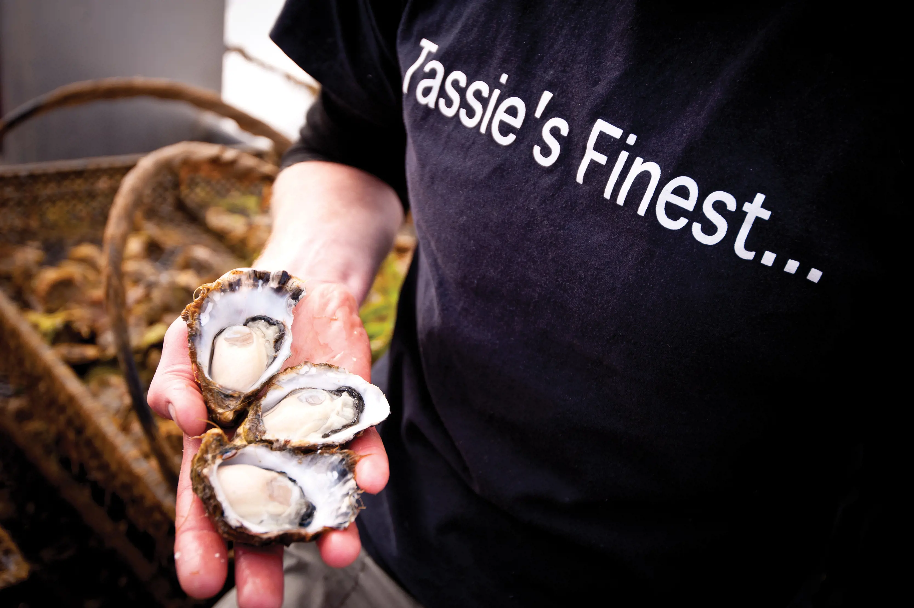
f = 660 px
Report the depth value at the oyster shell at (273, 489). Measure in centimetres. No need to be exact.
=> 32 centimetres.
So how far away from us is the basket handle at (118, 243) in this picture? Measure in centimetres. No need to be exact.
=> 51 centimetres.
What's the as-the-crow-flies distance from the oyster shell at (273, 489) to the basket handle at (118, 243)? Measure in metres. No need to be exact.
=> 0.29 metres.
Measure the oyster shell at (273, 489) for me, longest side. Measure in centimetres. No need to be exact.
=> 8 centimetres.
